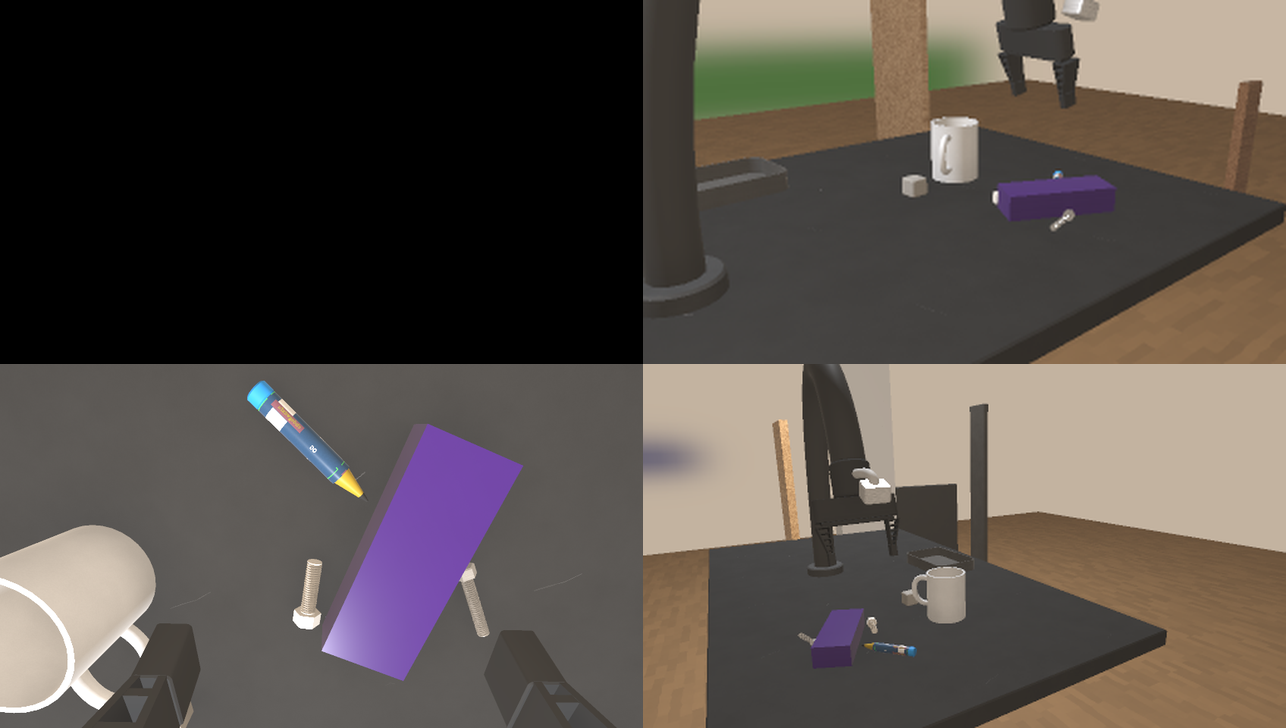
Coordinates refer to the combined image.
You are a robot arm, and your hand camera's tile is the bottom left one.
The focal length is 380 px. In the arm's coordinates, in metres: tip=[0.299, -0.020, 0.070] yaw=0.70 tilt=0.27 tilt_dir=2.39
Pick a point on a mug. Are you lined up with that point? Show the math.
Mug: pixel (83, 604)
Spot straight below the gripper: (337, 530)
Error right in the image: about -0.124 m
Error up in the image: about -0.023 m
Image right, in the arm's axes = (cos(yaw), sin(yaw)) = (cos(0.70), sin(0.70)) = (0.765, 0.644)
Image up, in the arm's axes = (-sin(yaw), cos(yaw)) = (-0.644, 0.765)
Move = error right * image right + error up * image up = -0.124 * (0.765, 0.644) + (-0.023) * (-0.644, 0.765) = (-0.080, -0.097) m
Goal = tip + move = (0.299, -0.020) + (-0.080, -0.097) = (0.219, -0.117) m
Length of the move = sqrt((-0.080)^2 + (-0.097)^2) = 0.126 m
Lined up (within 0.02 m)? 0.126 >= 0.02, so no
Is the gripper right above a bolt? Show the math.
Bolt: pixel (309, 596)
Spot straight below the gripper: (337, 530)
Error right in the image: about -0.016 m
Error up in the image: about -0.040 m
Image right, in the arm's axes = (cos(yaw), sin(yaw)) = (cos(0.70), sin(0.70)) = (0.765, 0.644)
Image up, in the arm's axes = (-sin(yaw), cos(yaw)) = (-0.644, 0.765)
Move = error right * image right + error up * image up = -0.016 * (0.765, 0.644) + (-0.040) * (-0.644, 0.765) = (0.014, -0.041) m
Goal = tip + move = (0.299, -0.020) + (0.014, -0.041) = (0.313, -0.061) m
Length of the move = sqrt(0.014^2 + (-0.041)^2) = 0.043 m
Lined up (within 0.02 m)? 0.043 >= 0.02, so no
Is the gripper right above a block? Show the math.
Block: pixel (416, 549)
Spot straight below the gripper: (337, 530)
Error right in the image: about 0.043 m
Error up in the image: about 0.000 m
Image right, in the arm's axes = (cos(yaw), sin(yaw)) = (cos(0.70), sin(0.70)) = (0.765, 0.644)
Image up, in the arm's axes = (-sin(yaw), cos(yaw)) = (-0.644, 0.765)
Move = error right * image right + error up * image up = 0.043 * (0.765, 0.644) + 0.000 * (-0.644, 0.765) = (0.033, 0.028) m
Goal = tip + move = (0.299, -0.020) + (0.033, 0.028) = (0.332, 0.008) m
Length of the move = sqrt(0.033^2 + 0.028^2) = 0.043 m
Lined up (within 0.02 m)? 0.043 >= 0.02, so no
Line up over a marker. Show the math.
Marker: pixel (303, 437)
Spot straight below the gripper: (337, 530)
Error right in the image: about -0.021 m
Error up in the image: about 0.057 m
Image right, in the arm's axes = (cos(yaw), sin(yaw)) = (cos(0.70), sin(0.70)) = (0.765, 0.644)
Image up, in the arm's axes = (-sin(yaw), cos(yaw)) = (-0.644, 0.765)
Move = error right * image right + error up * image up = -0.021 * (0.765, 0.644) + 0.057 * (-0.644, 0.765) = (-0.053, 0.030) m
Goal = tip + move = (0.299, -0.020) + (-0.053, 0.030) = (0.246, 0.010) m
Length of the move = sqrt((-0.053)^2 + 0.030^2) = 0.061 m
Lined up before moving (within 0.02 m)? 0.061 >= 0.02, so no
